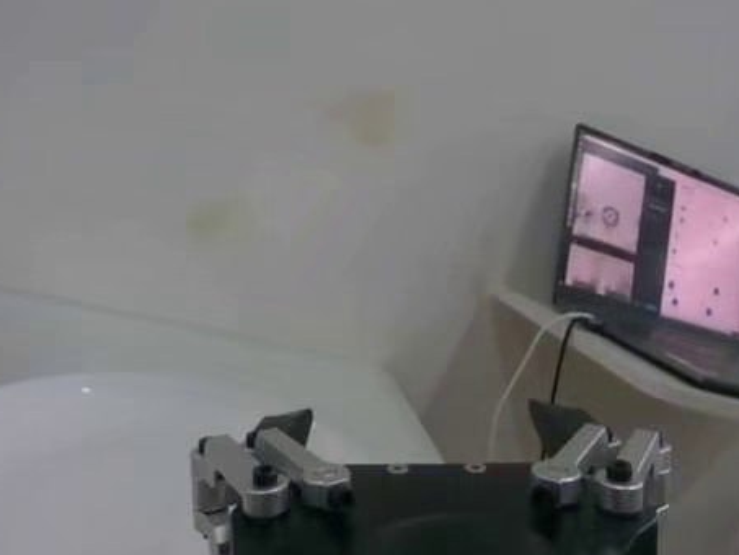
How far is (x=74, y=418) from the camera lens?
408 mm

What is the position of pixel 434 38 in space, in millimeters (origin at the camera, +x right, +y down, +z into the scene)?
(86, -312, 704)

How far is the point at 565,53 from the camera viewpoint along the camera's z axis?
0.749 m

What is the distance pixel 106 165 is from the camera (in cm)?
64.3

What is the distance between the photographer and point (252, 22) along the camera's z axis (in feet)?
2.136

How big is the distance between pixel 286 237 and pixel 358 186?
11.5 centimetres

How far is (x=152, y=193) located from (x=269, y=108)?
0.175 meters

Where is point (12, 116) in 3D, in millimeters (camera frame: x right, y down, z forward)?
(-396, -178, 619)

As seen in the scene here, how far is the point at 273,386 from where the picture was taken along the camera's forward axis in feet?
1.935

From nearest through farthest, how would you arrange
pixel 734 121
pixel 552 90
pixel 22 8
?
pixel 22 8
pixel 552 90
pixel 734 121

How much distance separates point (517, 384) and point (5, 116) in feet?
2.191

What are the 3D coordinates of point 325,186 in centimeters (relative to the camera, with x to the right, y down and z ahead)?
(-5.6, -11.7, 70.7)

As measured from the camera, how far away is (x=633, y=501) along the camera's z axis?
14.1 centimetres

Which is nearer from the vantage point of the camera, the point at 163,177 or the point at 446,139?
the point at 163,177

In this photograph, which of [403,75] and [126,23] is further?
[403,75]

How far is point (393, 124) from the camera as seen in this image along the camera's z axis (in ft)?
2.338

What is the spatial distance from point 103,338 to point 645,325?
0.644 m

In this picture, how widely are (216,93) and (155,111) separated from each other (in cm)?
7.2

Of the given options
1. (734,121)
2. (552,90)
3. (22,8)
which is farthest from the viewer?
(734,121)

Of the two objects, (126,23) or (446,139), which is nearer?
(126,23)

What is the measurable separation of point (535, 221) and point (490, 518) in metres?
0.703

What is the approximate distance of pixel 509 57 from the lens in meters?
0.732

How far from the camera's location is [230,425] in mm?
467
